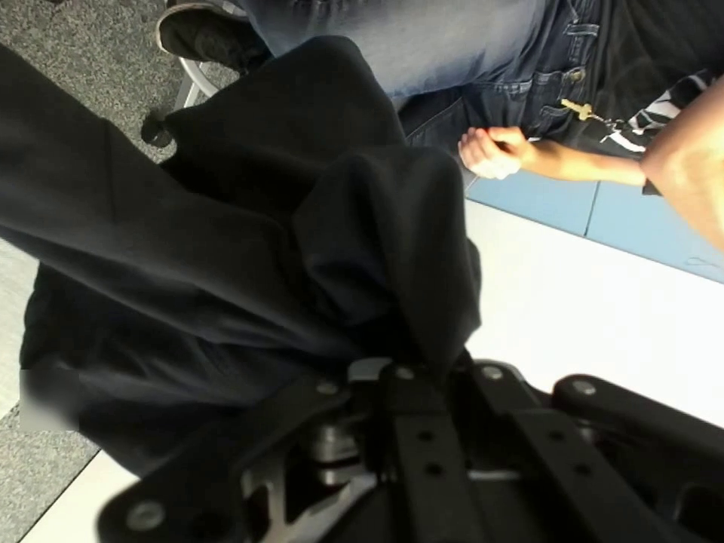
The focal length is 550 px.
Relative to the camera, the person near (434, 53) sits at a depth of 0.77 metres.
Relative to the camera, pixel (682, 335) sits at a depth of 1.62 metres.
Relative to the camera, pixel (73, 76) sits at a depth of 1.18 metres.
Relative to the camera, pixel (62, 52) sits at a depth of 1.14 metres.
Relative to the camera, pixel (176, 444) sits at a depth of 0.17 metres.
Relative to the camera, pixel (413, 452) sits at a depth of 0.09 metres.
